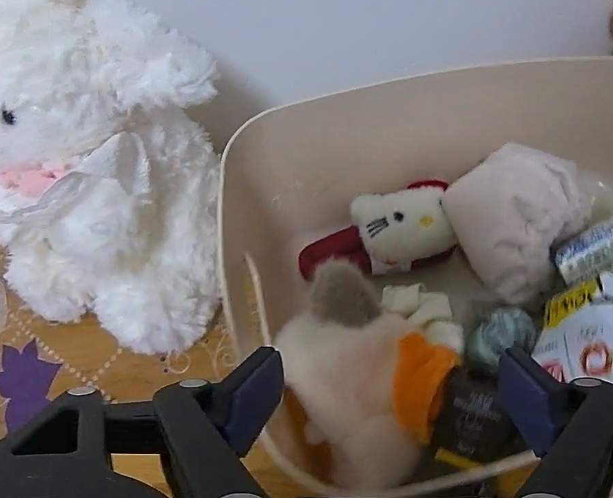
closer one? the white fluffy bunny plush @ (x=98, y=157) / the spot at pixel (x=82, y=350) white fluffy bunny plush @ (x=98, y=157)
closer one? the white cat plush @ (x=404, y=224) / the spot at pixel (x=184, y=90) spot at pixel (x=184, y=90)
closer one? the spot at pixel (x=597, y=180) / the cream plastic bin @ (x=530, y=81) cream plastic bin @ (x=530, y=81)
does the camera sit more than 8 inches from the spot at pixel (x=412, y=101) yep
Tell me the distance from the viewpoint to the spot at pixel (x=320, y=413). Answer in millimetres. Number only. 234
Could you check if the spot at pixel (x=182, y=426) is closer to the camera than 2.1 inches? nope
